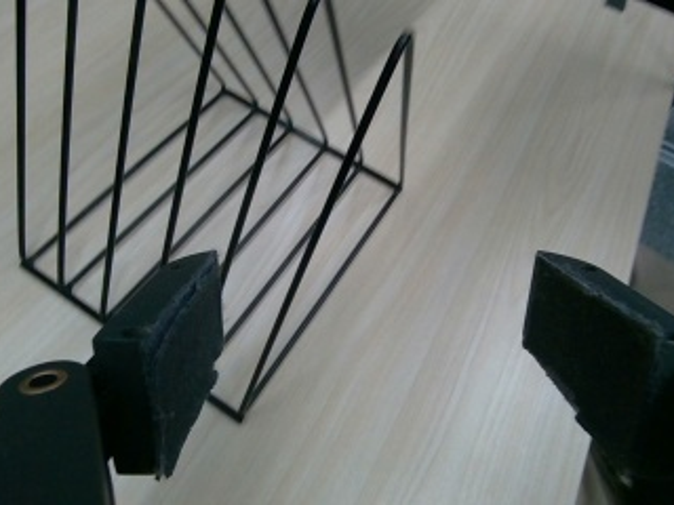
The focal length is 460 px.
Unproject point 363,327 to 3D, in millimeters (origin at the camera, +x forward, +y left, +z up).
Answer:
(281, -16, -46)

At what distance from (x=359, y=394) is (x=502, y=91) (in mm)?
295

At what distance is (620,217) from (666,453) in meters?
0.333

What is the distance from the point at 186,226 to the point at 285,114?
12.2 cm

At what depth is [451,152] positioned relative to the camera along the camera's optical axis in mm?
359

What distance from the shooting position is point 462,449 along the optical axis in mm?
253

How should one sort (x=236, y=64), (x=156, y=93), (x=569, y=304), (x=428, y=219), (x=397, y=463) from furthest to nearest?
(x=236, y=64), (x=156, y=93), (x=428, y=219), (x=397, y=463), (x=569, y=304)

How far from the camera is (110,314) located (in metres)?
0.262

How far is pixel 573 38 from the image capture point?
453 millimetres

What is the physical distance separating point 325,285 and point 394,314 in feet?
0.156

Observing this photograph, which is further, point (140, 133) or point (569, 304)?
point (140, 133)

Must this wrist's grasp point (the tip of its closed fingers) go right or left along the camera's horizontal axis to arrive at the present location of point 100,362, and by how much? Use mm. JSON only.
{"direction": "left", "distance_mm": 43}

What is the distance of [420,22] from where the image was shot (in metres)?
0.433

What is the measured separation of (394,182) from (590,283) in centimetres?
26.4

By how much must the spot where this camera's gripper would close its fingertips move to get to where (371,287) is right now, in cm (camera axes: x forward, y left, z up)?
(18.1, -1.3, -1.5)

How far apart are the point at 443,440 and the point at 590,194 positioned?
0.752 feet

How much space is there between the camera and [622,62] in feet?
1.462

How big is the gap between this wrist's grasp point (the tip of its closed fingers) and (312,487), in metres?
0.168

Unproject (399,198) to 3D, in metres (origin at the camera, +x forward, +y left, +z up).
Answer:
(0.331, -0.045, 0.039)

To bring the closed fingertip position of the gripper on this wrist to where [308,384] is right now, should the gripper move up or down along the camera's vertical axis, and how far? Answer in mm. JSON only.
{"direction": "down", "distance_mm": 67}

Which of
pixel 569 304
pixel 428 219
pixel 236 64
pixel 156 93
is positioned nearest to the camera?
pixel 569 304

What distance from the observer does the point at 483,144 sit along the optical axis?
36.8 centimetres

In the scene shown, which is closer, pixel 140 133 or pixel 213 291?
pixel 213 291

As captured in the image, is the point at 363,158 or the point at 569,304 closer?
the point at 569,304

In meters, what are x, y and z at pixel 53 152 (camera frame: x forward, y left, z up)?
(0.317, 0.198, 0.070)

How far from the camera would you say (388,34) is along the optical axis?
0.417 meters

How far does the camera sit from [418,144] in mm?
358
